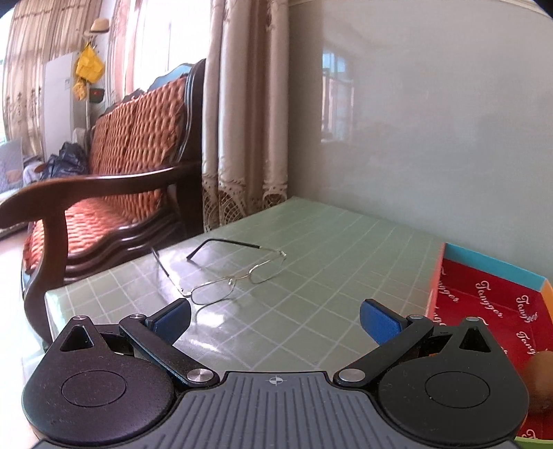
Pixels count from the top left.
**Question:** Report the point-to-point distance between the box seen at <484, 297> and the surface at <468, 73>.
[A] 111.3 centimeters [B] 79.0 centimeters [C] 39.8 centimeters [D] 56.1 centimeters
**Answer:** [C]

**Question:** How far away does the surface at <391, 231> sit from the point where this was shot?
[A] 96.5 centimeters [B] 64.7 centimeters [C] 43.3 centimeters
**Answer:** [C]

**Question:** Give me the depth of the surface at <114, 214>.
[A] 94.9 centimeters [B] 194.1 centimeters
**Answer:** [A]

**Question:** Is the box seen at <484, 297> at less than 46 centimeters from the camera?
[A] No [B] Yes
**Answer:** [B]

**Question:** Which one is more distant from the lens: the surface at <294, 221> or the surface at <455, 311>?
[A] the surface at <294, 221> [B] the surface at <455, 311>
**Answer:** [A]

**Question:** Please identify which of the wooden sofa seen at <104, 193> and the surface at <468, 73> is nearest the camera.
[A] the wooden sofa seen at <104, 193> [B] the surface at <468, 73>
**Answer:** [B]

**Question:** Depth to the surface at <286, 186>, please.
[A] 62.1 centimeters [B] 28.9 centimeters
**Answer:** [A]

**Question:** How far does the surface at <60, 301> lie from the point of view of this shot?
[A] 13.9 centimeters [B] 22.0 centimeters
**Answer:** [B]

